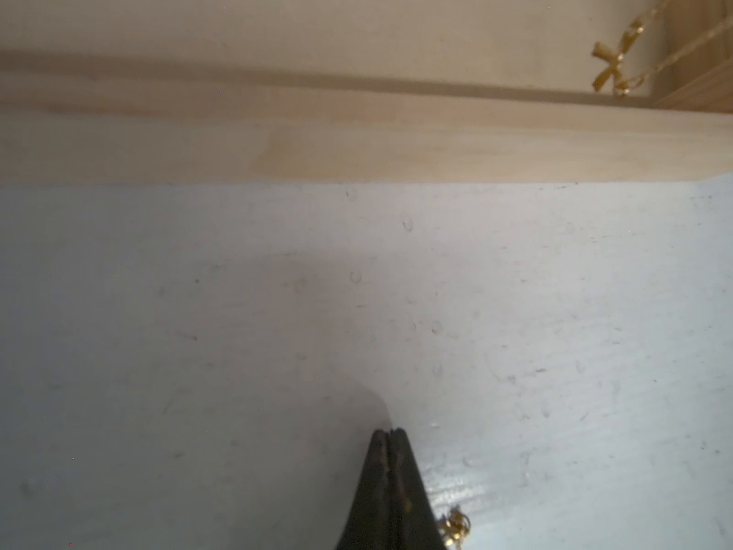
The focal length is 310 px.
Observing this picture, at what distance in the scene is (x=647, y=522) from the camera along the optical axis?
0.11 metres

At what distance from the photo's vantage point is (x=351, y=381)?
0.10 meters

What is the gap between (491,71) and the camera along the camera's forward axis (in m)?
0.11

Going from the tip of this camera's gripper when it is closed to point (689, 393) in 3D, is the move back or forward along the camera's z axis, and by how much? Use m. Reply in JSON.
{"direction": "forward", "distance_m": 0.021}

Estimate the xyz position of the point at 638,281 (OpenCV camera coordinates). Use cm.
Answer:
(10.9, 0.2, 11.7)

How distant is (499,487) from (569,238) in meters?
0.09

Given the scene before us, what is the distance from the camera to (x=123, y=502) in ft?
0.29

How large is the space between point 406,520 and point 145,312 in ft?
0.28

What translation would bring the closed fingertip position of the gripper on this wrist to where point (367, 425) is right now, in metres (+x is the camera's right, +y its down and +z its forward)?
(-0.006, -0.004, 0.003)

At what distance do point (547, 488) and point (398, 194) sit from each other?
110mm

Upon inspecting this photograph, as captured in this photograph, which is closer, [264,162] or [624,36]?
[264,162]

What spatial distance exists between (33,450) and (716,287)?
0.24m

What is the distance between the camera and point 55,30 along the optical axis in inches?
3.62

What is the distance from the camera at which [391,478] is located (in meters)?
0.07

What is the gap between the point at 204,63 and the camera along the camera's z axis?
9.7 cm

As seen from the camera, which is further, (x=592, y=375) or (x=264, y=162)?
(x=592, y=375)

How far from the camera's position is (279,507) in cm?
9.4

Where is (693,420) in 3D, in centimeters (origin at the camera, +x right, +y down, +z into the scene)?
(13.2, 5.5, 11.6)

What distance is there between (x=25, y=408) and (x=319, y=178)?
0.316ft

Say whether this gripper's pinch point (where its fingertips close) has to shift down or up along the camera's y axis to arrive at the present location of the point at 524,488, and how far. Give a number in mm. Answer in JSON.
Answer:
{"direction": "down", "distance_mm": 21}

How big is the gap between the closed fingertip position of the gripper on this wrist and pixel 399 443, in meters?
0.01

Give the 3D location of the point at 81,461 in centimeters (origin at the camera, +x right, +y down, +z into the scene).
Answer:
(-7.5, 4.6, 8.8)

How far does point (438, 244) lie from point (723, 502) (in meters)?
0.15

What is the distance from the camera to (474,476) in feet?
0.34
